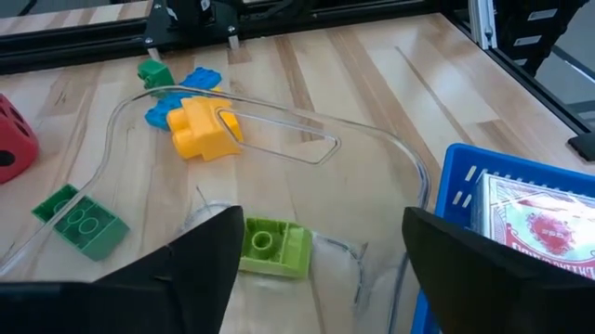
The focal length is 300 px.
Give the fingertip-relative position of the lime brick at (275, 248), gripper frame. For the jaws to reach the lime brick at (275, 248), they need to travel 2.6 cm to the left, 6.1 cm down and 7.2 cm forward.
Tell me whether the jaws would still fall short of the red-printed card at (534, 218) once pushed 10 cm along their axis. No.
Would lining up on the red-printed card at (534, 218) mean heading right? Yes.
